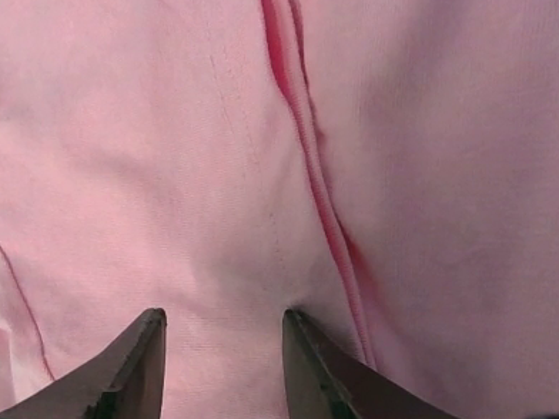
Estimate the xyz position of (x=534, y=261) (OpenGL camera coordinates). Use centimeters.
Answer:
(5.8, -1.2, -13.1)

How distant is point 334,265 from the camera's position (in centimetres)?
14.9

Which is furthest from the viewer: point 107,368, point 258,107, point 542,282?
point 258,107

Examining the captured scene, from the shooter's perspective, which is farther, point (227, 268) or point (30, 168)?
point (30, 168)

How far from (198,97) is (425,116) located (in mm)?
63

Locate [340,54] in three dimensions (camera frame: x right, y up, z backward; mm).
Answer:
(14, 37, -141)

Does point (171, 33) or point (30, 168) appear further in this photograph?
point (30, 168)

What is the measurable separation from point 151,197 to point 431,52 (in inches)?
3.56

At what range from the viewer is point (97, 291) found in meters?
0.192

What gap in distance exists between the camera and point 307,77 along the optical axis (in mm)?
148

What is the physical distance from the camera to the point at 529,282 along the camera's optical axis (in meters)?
0.132

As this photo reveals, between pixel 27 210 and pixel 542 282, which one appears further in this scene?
pixel 27 210

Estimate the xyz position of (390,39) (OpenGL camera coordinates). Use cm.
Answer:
(2.5, 3.9, -13.4)

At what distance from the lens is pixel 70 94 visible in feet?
0.604

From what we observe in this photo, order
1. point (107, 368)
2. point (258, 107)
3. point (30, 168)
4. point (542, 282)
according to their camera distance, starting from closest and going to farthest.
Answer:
point (107, 368), point (542, 282), point (258, 107), point (30, 168)

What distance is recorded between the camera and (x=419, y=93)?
135 millimetres

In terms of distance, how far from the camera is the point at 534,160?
5.05 inches

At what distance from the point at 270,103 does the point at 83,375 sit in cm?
8.6

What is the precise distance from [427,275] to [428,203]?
1.9cm

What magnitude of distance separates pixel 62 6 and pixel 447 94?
0.416ft

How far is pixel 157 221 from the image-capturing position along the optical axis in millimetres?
174

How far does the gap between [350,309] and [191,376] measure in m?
0.058

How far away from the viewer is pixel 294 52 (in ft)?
0.482
